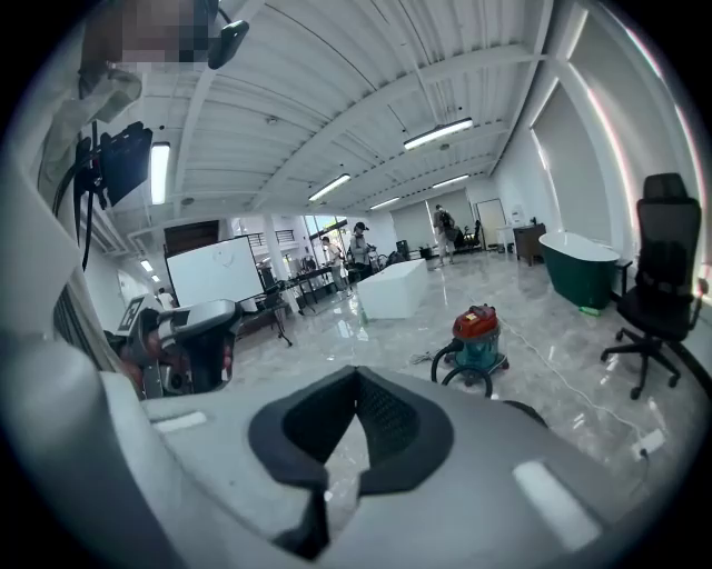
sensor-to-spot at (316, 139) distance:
6.3ft.
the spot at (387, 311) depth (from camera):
7.2ft.
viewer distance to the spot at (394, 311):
7.0ft.
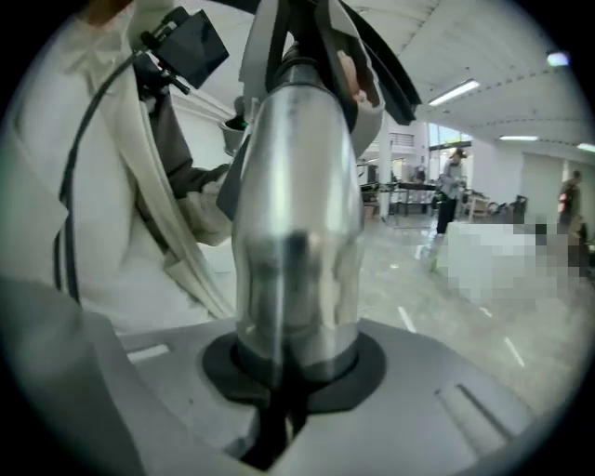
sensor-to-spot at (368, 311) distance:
3.2ft.
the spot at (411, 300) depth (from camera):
3.2ft.
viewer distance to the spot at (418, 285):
3.6ft.
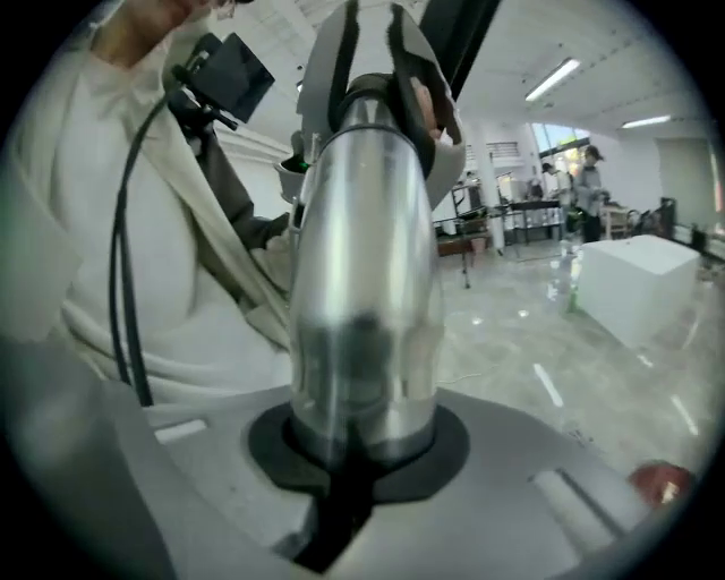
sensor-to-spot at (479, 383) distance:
2.6ft.
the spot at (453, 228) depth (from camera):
10.9ft.
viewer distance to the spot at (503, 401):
2.1ft.
